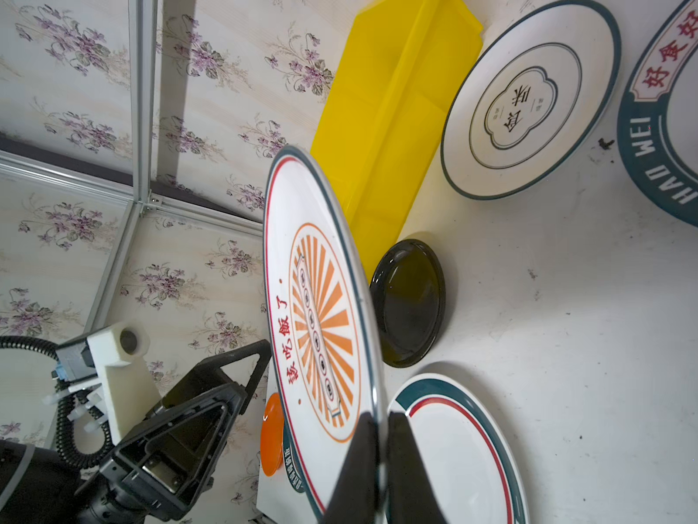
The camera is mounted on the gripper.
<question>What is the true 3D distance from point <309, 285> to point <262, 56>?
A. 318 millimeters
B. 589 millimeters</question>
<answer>B</answer>
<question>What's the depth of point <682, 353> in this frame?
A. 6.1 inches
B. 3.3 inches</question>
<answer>A</answer>
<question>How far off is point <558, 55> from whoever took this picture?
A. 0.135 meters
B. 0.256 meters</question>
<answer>B</answer>
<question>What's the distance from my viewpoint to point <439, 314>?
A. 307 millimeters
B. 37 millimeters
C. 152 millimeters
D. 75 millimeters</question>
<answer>A</answer>
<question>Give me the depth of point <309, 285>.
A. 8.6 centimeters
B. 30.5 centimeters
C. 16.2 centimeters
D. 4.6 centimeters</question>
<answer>C</answer>
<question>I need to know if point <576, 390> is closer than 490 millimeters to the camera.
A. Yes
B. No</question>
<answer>A</answer>
